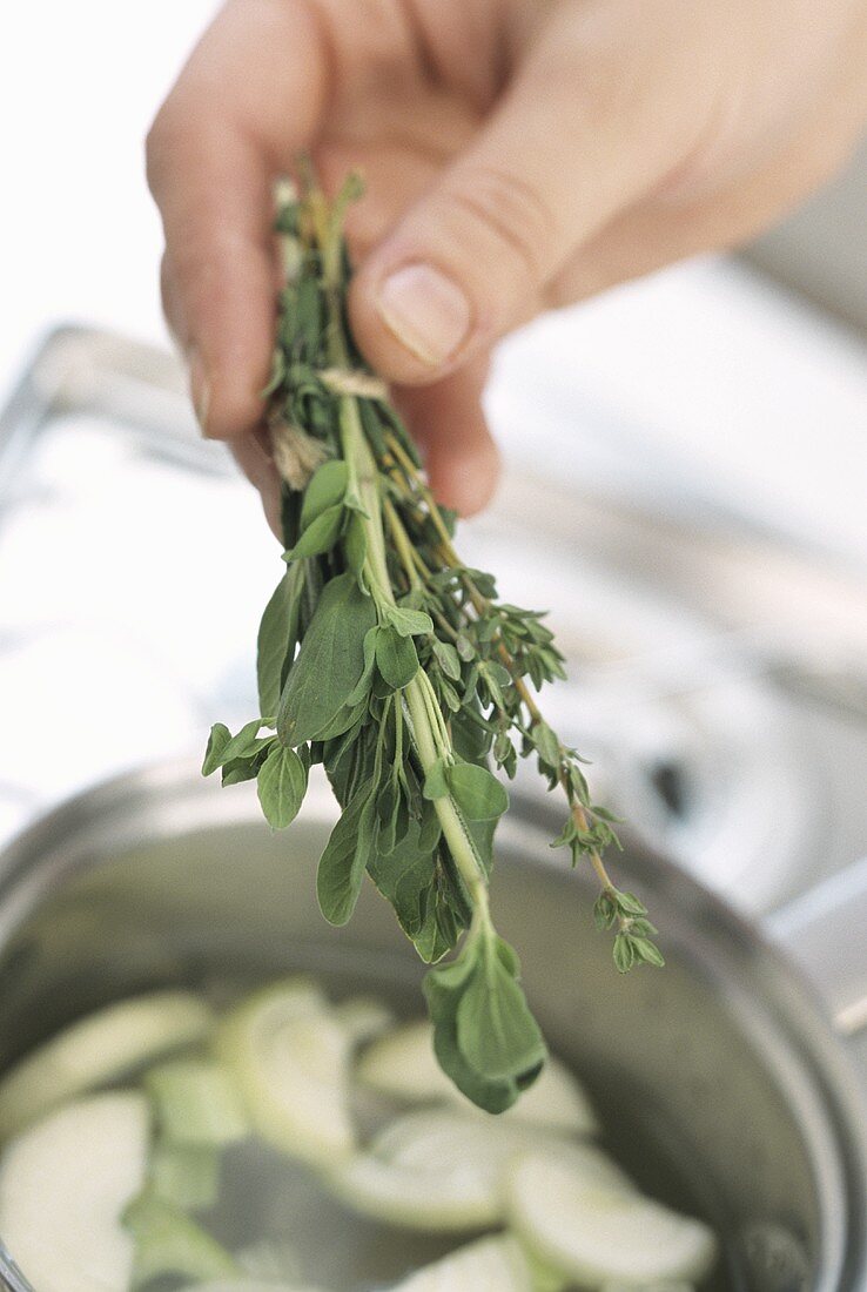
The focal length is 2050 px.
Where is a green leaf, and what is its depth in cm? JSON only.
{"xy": [326, 661], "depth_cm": 28.8}
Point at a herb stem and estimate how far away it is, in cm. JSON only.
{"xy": [387, 594], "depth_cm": 30.5}
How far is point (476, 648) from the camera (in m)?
0.308
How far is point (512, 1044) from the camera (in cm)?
26.2
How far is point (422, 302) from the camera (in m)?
0.396
